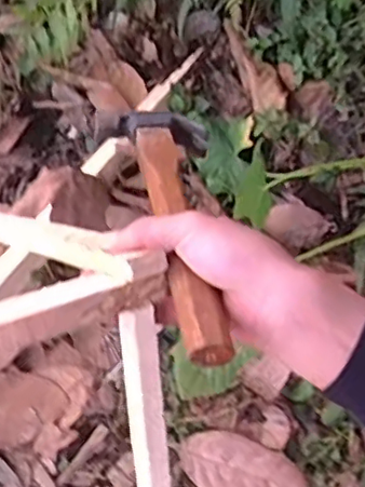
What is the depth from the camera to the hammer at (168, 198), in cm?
45.8
